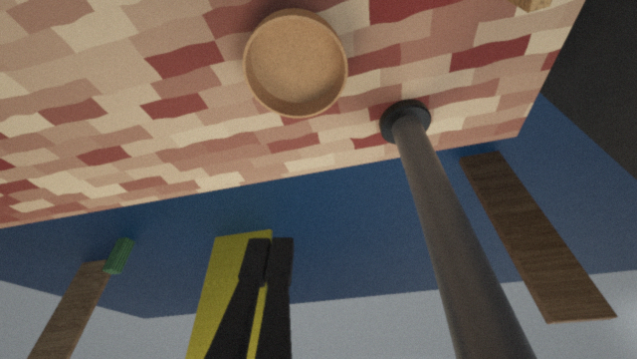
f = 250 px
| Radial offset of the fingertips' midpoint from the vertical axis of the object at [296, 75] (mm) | 72 mm |
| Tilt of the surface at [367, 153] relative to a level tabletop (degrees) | 0° |
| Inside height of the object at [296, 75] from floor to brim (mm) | 34 mm |
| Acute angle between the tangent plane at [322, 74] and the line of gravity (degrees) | 90° |
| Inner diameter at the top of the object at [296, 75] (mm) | 139 mm |
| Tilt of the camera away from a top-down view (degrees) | 50° |
